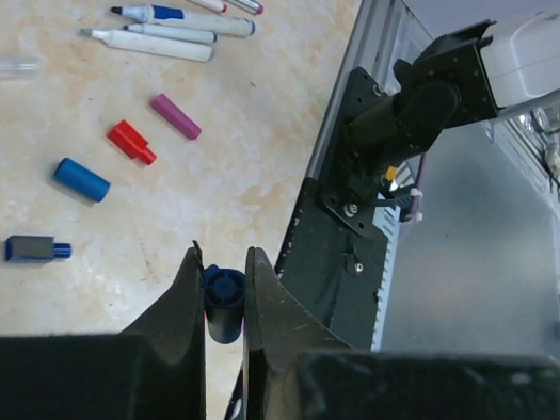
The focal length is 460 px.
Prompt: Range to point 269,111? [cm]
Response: 41.4

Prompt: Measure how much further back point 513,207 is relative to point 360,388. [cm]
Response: 69.9

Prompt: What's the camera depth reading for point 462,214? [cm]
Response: 61.0

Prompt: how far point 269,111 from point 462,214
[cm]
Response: 32.3

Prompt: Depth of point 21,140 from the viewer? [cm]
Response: 25.3

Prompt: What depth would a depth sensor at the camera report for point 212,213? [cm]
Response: 33.9

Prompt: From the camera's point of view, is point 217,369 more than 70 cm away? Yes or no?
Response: No.

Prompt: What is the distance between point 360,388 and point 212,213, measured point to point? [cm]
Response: 31.0

